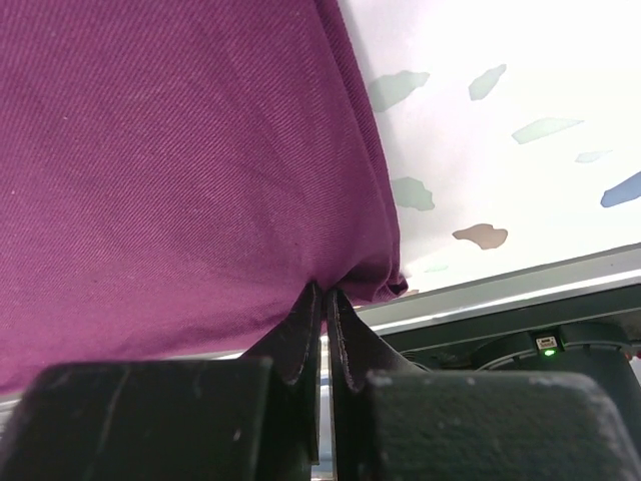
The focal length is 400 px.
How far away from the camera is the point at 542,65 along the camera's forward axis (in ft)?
0.255

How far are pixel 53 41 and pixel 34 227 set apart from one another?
0.064 meters

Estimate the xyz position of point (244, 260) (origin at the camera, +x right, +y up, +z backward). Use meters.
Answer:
(-0.027, -0.004, -0.129)

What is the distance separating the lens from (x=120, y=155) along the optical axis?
0.094m

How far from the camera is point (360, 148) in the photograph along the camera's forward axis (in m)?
0.091

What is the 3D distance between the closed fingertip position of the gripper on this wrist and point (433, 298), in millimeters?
48

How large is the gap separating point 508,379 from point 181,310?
14.4 cm

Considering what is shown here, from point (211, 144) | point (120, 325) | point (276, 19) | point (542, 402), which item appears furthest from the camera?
point (120, 325)

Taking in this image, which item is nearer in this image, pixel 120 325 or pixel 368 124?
pixel 368 124

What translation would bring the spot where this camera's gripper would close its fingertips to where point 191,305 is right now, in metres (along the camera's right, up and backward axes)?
(-0.052, -0.005, -0.004)

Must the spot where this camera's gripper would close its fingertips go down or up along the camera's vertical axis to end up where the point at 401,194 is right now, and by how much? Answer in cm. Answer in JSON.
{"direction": "up", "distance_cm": 3.2}

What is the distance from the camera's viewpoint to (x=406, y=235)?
0.408 feet

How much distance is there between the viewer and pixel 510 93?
0.272 feet

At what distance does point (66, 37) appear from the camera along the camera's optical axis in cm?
7.0

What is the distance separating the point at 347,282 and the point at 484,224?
5.1cm

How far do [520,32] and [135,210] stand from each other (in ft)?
0.331

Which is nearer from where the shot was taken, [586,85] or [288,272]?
[586,85]

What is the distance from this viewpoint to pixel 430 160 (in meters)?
0.098

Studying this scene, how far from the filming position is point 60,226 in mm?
114

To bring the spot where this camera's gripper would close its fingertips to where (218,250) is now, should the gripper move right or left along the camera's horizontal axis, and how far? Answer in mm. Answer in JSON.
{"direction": "left", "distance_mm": 33}

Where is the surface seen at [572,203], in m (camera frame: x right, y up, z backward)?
(0.071, 0.013, -0.114)

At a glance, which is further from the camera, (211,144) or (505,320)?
(505,320)

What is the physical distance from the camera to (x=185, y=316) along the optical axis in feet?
0.526

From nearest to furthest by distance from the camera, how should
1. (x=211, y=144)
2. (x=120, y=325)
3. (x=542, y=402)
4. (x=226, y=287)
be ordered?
(x=542, y=402), (x=211, y=144), (x=226, y=287), (x=120, y=325)

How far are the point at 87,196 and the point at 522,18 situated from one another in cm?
10.9

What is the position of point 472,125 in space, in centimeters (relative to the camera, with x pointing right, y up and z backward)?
(3.3, 2.8, -9.0)

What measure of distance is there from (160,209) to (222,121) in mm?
36
